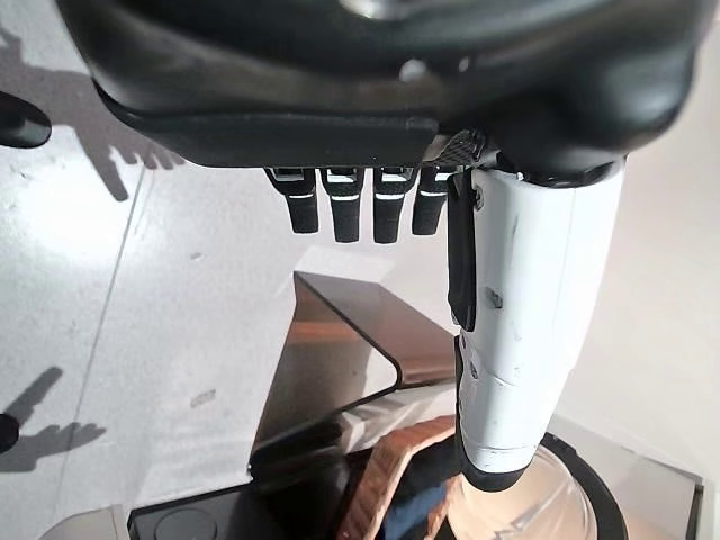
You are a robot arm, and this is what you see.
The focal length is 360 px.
- deeper object, the spot at (694, 272) vs the spot at (56, 286): The spot at (694, 272).
- deeper of the spot at (66, 102) and the spot at (694, 235): The spot at (694, 235).
- est. distance the spot at (66, 102) to the spot at (56, 286): 23 cm.
- lens-to-spot at (60, 79) distance: 43 cm.
- the spot at (646, 270) depth value: 171 cm.
- the spot at (59, 381) z distance from camera: 50 cm.
